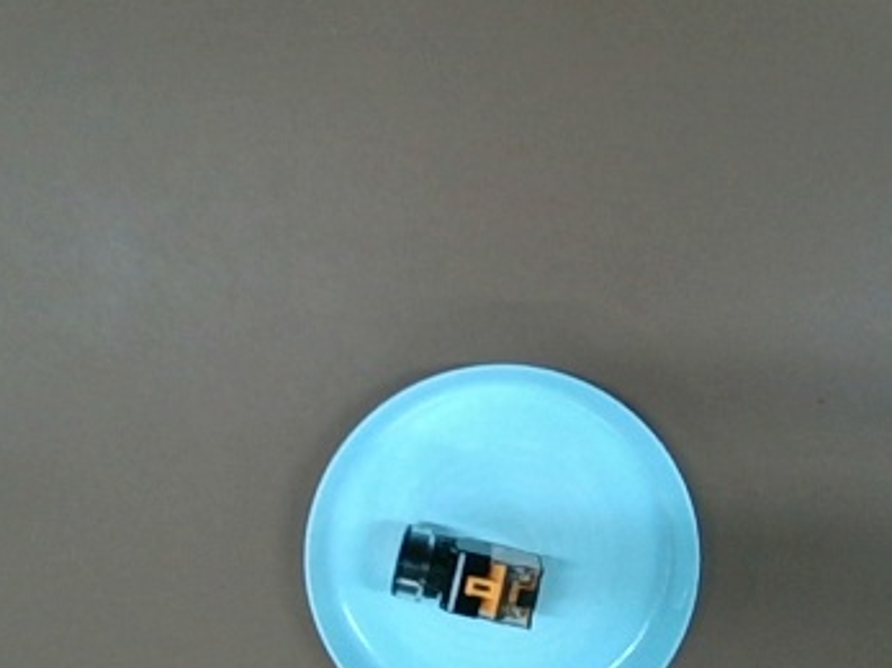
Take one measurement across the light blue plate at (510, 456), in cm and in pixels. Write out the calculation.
True size: about 18.7 cm
Opposite edges: (307, 558), (697, 558)
Size in the image = 697 - 307 = 390 px
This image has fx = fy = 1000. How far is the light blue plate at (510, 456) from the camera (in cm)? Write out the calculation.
Depth = focal length * true size / size in the image = 1000 * 18.7 / 390 = 47.9 cm
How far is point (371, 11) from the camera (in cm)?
48.0
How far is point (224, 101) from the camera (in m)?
0.48
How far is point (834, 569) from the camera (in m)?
0.49
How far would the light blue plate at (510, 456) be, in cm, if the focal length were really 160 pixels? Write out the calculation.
Depth = focal length * true size / size in the image = 160 * 18.7 / 390 = 7.7 cm
